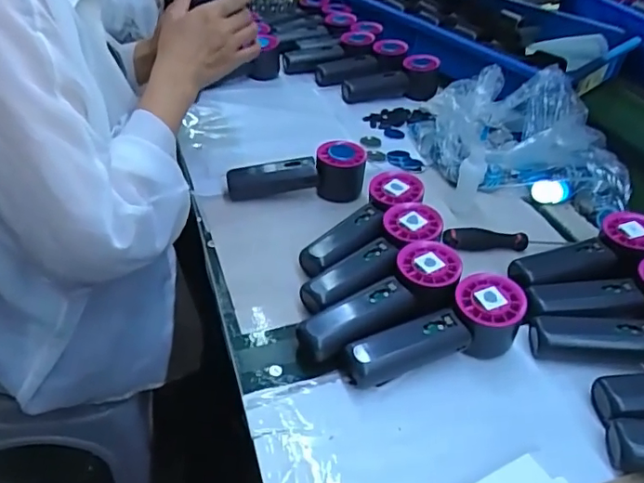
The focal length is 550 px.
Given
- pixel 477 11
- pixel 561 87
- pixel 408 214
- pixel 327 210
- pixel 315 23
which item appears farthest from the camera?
pixel 477 11

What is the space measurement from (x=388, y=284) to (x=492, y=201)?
0.266 meters

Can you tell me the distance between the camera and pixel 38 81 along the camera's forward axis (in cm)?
41.6

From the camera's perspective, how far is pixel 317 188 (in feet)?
2.045

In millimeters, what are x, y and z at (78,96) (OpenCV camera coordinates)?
(-201, -120, 453)

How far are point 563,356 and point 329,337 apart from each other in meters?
0.207

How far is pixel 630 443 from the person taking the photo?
38.4cm

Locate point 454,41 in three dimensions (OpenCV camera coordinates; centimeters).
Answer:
(21.8, -32.9, 89.3)

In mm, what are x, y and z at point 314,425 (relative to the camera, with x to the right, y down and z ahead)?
(-5, 137, 407)

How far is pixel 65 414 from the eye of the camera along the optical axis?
728 mm

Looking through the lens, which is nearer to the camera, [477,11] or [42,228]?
[42,228]

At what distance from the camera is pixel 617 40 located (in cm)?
104.1

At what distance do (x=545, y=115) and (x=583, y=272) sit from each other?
28.9cm

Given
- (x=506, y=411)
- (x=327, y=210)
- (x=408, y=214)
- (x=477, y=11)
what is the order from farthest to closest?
(x=477, y=11) > (x=327, y=210) > (x=408, y=214) > (x=506, y=411)

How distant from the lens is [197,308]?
2.396 ft

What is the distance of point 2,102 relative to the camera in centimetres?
40.5

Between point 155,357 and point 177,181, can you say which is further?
point 155,357

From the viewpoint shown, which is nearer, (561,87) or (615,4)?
(561,87)

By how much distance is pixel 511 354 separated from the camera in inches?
18.60

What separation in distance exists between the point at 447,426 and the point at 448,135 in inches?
15.73

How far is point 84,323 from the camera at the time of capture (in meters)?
0.620

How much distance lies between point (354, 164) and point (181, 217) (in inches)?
7.70

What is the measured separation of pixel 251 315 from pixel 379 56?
1.847 feet
